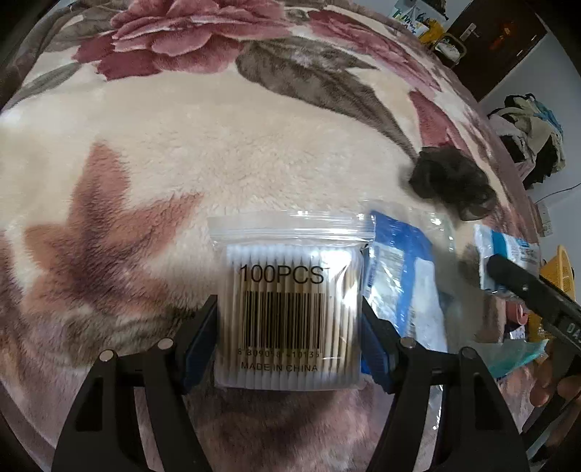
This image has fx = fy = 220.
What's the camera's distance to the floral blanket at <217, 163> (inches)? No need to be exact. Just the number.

6

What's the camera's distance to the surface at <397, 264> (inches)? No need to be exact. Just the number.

6

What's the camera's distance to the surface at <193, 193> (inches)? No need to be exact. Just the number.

5

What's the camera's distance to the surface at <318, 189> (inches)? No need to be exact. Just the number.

6

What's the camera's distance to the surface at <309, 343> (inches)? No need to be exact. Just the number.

4

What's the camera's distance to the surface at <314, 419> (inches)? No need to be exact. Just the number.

4

